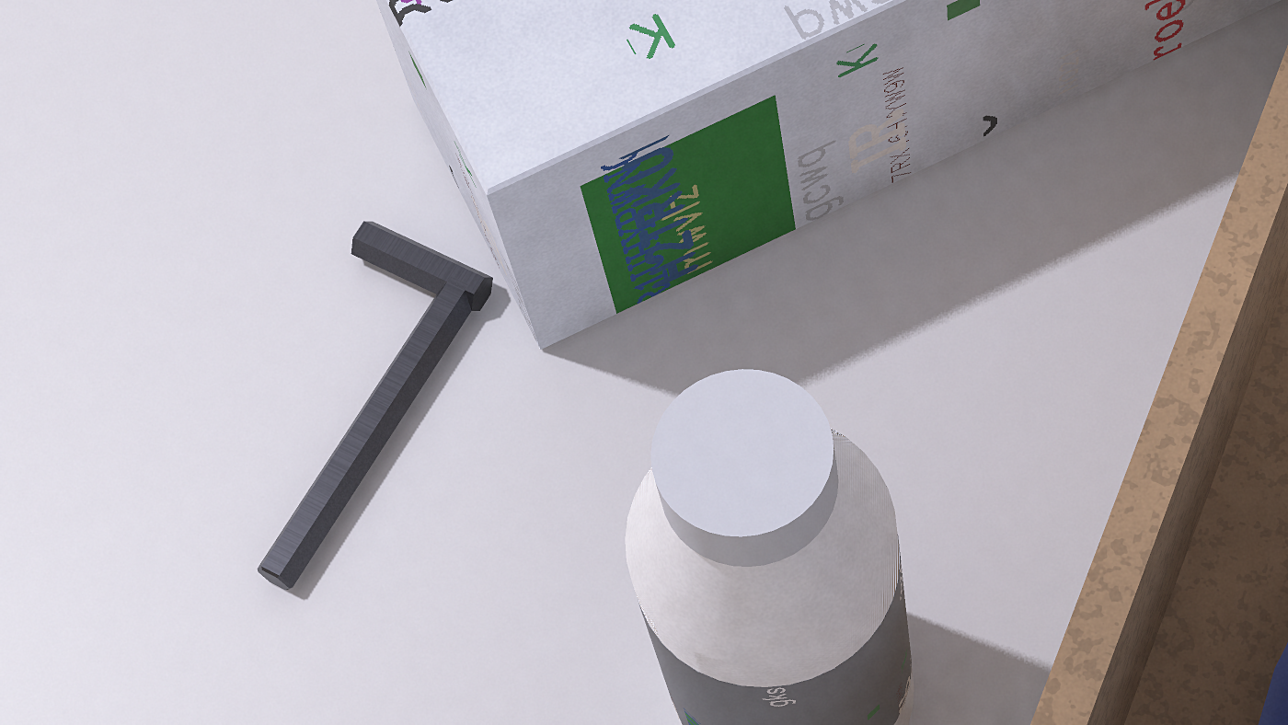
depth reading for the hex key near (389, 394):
59 cm
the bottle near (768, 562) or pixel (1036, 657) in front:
the bottle near (768, 562)
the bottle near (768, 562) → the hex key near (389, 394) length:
15 cm
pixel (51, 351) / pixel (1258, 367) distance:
26 cm
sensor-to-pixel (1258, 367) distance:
58 cm
